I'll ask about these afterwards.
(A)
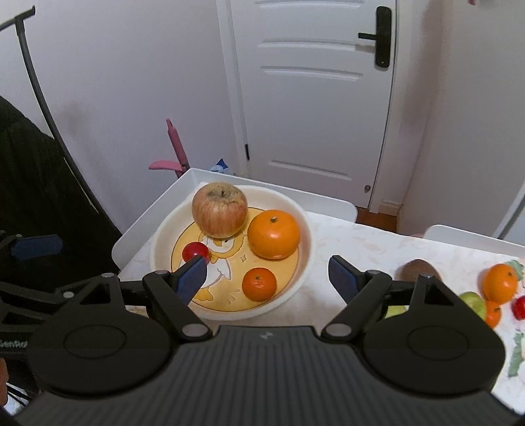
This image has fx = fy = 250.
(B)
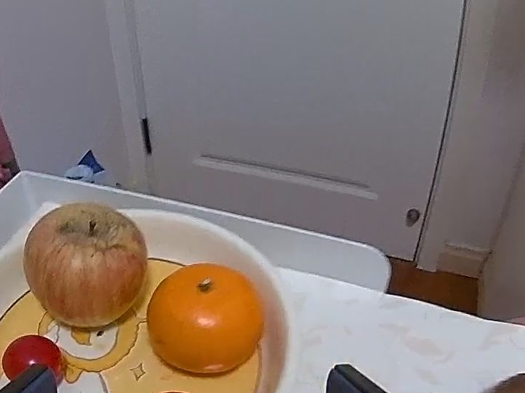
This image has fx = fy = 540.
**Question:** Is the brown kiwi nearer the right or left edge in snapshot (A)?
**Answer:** right

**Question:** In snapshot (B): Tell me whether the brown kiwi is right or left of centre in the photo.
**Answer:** right

